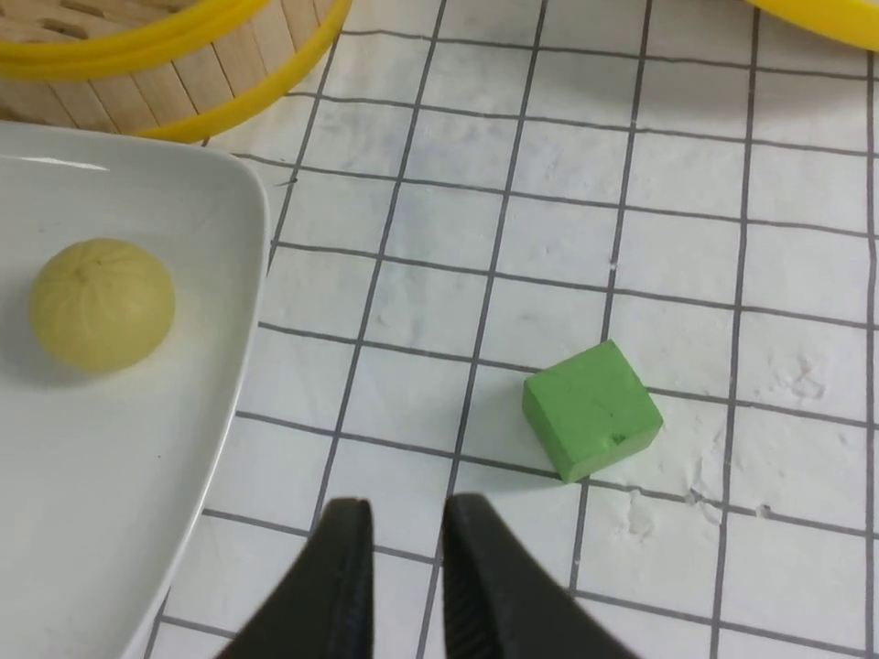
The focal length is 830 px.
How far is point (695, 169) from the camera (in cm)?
35.5
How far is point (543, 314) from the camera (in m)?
0.337
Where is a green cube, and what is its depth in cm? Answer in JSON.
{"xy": [590, 408], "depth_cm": 28.2}
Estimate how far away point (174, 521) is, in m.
0.307
